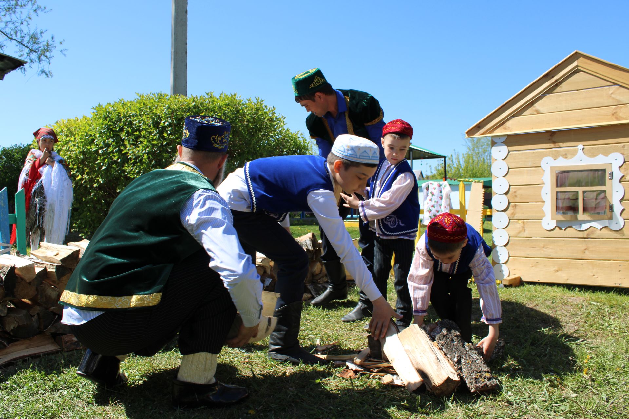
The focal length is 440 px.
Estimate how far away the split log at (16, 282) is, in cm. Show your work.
Edge pixels: (2, 288), (36, 288)
Real size ≈ 20.3 cm
Size in the image = 36 − 2 = 34 px
Depth = focal length × real size / size in the image = 440 × 20.3 / 34 = 262.7 cm
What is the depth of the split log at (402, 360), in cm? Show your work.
Edge pixels: (387, 329), (417, 388)
Real size ≈ 34.7 cm
Size in the image = √((417 − 387)² + (388 − 329)²) = 66 px
Depth = focal length × real size / size in the image = 440 × 34.7 / 66 = 231.3 cm
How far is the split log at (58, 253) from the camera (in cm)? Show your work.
Edge pixels: (32, 250), (77, 263)
Real size ≈ 31.4 cm
Size in the image = √((77 − 32)² + (263 − 250)²) = 47 px
Depth = focal length × real size / size in the image = 440 × 31.4 / 47 = 294.0 cm
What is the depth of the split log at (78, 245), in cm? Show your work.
Edge pixels: (67, 242), (81, 257)
Real size ≈ 16.8 cm
Size in the image = √((81 − 67)² + (257 − 242)²) = 21 px
Depth = focal length × real size / size in the image = 440 × 16.8 / 21 = 352.0 cm
